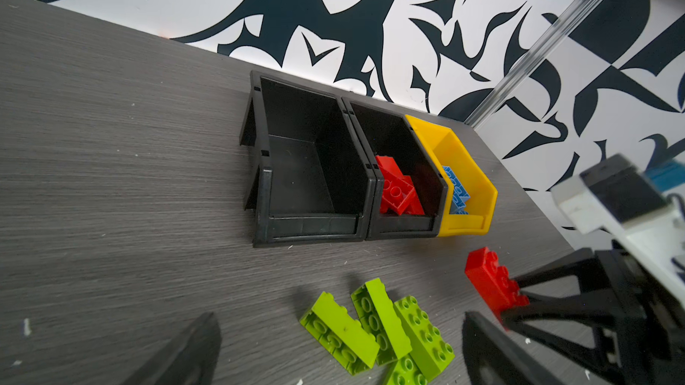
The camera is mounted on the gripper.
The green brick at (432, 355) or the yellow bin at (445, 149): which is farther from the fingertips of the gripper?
yellow bin

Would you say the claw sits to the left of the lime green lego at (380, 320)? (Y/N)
Y.

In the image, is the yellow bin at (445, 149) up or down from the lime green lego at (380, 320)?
up

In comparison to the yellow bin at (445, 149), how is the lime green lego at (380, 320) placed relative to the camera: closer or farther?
closer

